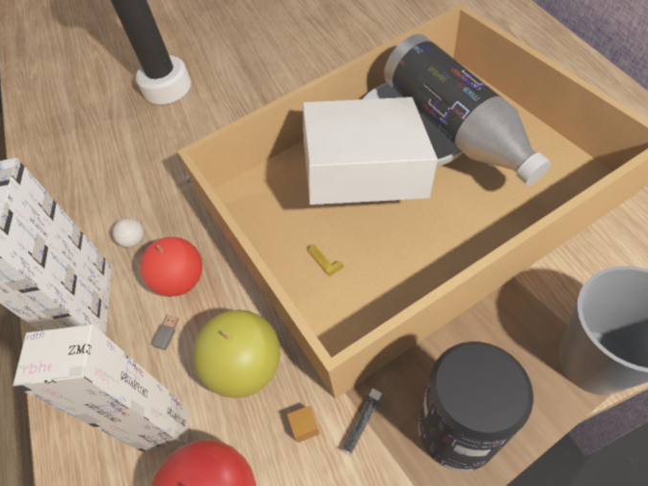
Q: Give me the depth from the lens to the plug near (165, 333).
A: The depth is 19.7 in.
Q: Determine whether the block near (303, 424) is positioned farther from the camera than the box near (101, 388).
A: Yes.
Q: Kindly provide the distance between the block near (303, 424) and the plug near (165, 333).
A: ~6.7 in
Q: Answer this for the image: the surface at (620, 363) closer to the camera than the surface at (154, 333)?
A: Yes.
